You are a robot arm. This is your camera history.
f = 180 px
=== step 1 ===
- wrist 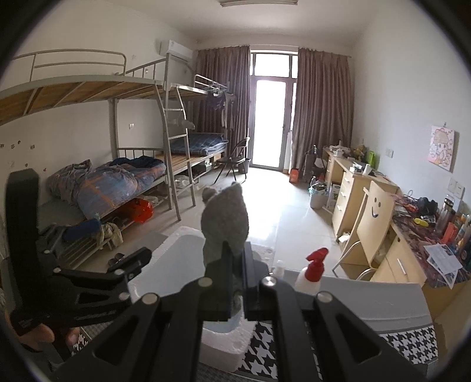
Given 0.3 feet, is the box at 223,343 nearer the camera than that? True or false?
false

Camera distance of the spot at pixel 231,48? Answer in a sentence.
Measured from the camera, the spot at pixel 231,48 is 9.0 feet away.

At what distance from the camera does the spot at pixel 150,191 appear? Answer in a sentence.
The range from the camera to the spot at pixel 150,191 is 7.3 feet.

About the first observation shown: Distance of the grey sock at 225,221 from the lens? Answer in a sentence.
The grey sock at 225,221 has a depth from the camera of 0.4 feet.

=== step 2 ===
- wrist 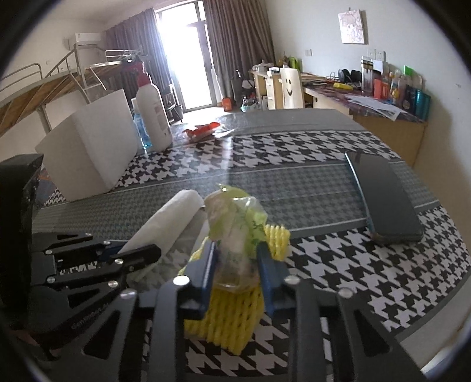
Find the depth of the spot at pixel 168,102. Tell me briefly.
The depth of the spot at pixel 168,102 is 8.6 feet.

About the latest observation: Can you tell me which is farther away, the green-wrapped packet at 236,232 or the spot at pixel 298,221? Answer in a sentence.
Of the green-wrapped packet at 236,232 and the spot at pixel 298,221, the more distant from the viewpoint is the spot at pixel 298,221.

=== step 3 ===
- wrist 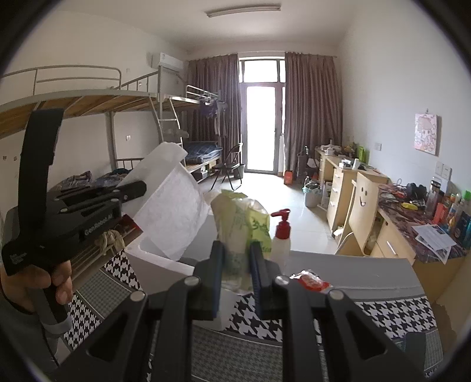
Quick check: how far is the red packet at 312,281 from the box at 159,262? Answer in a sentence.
The straight-line distance between the red packet at 312,281 and the box at 159,262 is 1.0 feet.

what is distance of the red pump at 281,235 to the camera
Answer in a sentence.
The estimated depth of the red pump at 281,235 from the camera is 1.0 feet.

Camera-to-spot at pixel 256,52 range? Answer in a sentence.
In this image, the depth of the spot at pixel 256,52 is roughly 9.2 feet.

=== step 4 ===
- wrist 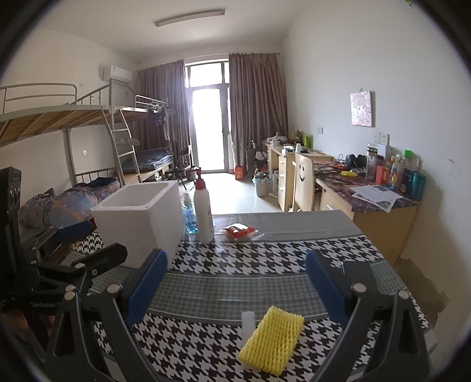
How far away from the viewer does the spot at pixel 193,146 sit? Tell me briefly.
The depth of the spot at pixel 193,146 is 12.4 feet.

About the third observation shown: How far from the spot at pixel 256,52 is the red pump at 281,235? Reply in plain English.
Straight-line distance, the red pump at 281,235 to the spot at pixel 256,52: 13.2 feet.

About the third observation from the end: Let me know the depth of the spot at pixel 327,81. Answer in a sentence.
Relative to the camera, the spot at pixel 327,81 sits at a depth of 2.9 feet.

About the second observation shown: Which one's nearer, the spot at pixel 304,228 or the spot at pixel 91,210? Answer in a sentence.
Of the spot at pixel 304,228 and the spot at pixel 91,210, the one in front from the camera's view is the spot at pixel 304,228.

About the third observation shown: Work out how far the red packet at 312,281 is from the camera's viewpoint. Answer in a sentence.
The red packet at 312,281 is at a depth of 1.1 feet.

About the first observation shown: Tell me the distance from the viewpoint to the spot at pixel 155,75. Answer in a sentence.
Looking through the camera, the spot at pixel 155,75 is about 7.4 feet away.

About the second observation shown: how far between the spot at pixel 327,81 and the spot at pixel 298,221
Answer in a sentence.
From the spot at pixel 327,81 to the spot at pixel 298,221 it is 3.9 feet.

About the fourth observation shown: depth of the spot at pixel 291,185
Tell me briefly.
The depth of the spot at pixel 291,185 is 6.1 feet.

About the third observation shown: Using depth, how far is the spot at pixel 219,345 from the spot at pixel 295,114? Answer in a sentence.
As the crow flies, the spot at pixel 219,345 to the spot at pixel 295,114 is 12.0 feet.

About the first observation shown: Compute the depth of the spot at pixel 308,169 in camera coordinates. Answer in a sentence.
The distance between the lens and the spot at pixel 308,169 is 9.6 feet.

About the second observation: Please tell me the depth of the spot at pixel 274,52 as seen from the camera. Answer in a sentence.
The spot at pixel 274,52 has a depth from the camera of 8.2 feet.

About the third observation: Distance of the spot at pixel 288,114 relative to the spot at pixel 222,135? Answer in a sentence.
The direct distance between the spot at pixel 222,135 and the spot at pixel 288,114 works out to 4.6 feet.

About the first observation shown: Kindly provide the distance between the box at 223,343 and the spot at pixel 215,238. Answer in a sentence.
The box at 223,343 and the spot at pixel 215,238 are 0.4 feet apart.

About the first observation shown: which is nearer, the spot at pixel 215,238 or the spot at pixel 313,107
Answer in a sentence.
Out of the spot at pixel 215,238 and the spot at pixel 313,107, closest to the camera is the spot at pixel 215,238.

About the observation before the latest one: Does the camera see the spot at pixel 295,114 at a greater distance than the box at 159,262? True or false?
true

